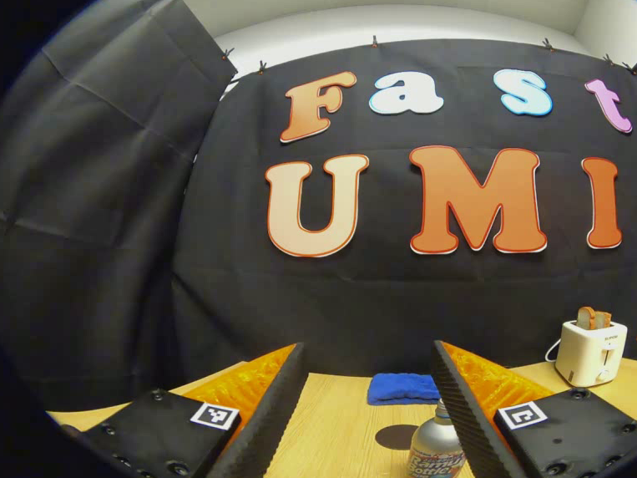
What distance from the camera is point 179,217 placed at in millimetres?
829

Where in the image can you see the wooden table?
(338, 463)

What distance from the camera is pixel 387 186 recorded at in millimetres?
639

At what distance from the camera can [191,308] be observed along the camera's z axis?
29.77 inches

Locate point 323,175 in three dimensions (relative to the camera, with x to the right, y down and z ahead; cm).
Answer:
(1.0, -19.6, 71.6)

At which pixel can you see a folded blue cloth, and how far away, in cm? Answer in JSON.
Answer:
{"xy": [401, 388], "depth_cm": 45.9}

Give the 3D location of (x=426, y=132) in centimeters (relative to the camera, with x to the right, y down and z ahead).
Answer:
(28.9, -33.8, 64.3)

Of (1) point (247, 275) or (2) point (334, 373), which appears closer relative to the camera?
(2) point (334, 373)

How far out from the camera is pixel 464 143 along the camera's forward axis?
595mm

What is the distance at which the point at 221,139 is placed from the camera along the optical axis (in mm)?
912

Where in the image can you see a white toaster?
[591, 351]

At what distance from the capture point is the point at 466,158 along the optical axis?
58.1 cm

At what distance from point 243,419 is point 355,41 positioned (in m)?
1.487

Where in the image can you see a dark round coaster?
[397, 436]

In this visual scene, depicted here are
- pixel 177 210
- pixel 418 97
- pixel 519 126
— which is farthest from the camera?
pixel 177 210

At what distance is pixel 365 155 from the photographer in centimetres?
68.8

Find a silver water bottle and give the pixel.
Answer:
[434, 465]

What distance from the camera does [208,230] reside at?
79.1 cm

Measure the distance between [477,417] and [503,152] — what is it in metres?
0.729

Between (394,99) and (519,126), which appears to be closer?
(519,126)

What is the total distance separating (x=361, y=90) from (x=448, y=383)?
937 mm

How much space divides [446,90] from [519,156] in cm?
34.6
